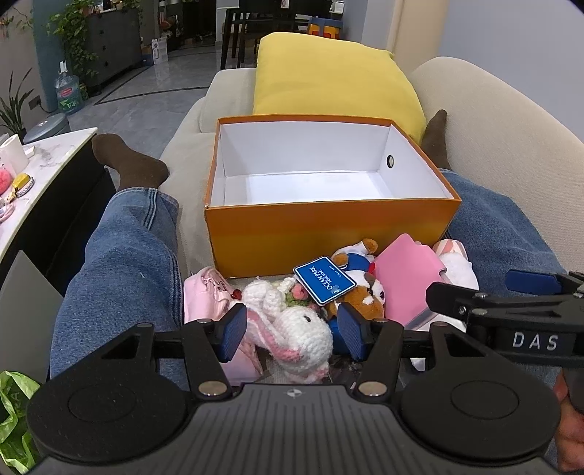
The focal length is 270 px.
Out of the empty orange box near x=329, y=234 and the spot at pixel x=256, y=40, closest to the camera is the empty orange box near x=329, y=234.
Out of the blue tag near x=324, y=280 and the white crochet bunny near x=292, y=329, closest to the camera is the white crochet bunny.
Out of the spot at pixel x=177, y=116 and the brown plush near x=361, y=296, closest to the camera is the brown plush near x=361, y=296.
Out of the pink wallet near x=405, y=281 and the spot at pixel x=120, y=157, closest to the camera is the pink wallet near x=405, y=281.
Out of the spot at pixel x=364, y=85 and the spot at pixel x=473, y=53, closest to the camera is the spot at pixel x=364, y=85.
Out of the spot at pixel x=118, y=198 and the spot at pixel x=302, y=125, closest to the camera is the spot at pixel x=118, y=198.
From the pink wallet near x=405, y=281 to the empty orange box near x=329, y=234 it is 3.7 inches.
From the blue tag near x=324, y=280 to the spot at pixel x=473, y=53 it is 39.4 inches.
